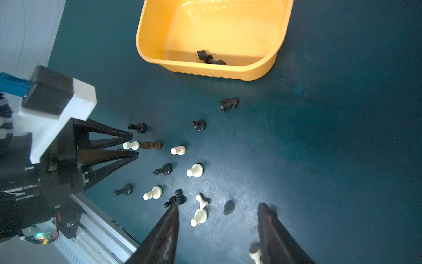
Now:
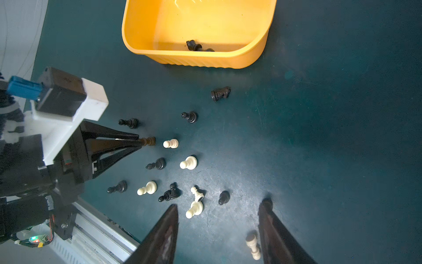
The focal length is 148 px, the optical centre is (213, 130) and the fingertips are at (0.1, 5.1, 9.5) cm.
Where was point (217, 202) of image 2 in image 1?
[222, 212]
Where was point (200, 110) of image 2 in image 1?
[208, 119]
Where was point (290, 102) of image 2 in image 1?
[298, 117]
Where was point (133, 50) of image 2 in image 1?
[146, 59]
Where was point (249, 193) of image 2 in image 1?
[254, 204]
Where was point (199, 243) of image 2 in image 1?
[201, 251]
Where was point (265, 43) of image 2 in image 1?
[275, 58]
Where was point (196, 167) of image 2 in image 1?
[202, 175]
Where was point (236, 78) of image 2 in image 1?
[245, 89]
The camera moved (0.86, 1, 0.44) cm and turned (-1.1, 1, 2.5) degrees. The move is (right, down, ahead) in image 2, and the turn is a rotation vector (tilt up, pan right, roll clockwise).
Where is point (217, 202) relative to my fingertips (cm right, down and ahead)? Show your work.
Match in image 1: (222, 212)
Lens distortion: small
With the camera's turn undone = (222, 212) rotated by (1.1, -1, -2.5) degrees = (223, 208)
Disparity in x = 223 − 217 = 6 px, too small to triangulate
Depth by eye ≈ 24.6 cm
Right of the camera ≈ 0.8 cm
Down from the camera ≈ 11.3 cm
Offset = (right, down, depth) − fingertips = (0.8, 11.3, 24.6) − (0.1, 5.1, 9.5) = (0.7, 6.2, 15.1) cm
Between the fingers? no
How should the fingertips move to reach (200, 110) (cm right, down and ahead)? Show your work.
Match in image 1: (208, 119)
Lens distortion: small
With the camera's turn undone = (208, 119) rotated by (1.1, -1, -2.5) degrees = (205, 116)
Disparity in y = 116 − 110 = 6 px, too small to triangulate
Depth by eye ≈ 27.0 cm
Right of the camera ≈ -2.4 cm
Down from the camera ≈ -3.3 cm
Offset = (right, down, depth) − fingertips = (-2.4, -3.3, 27.0) − (0.1, 5.1, 9.5) = (-2.5, -8.4, 17.5) cm
Between the fingers? no
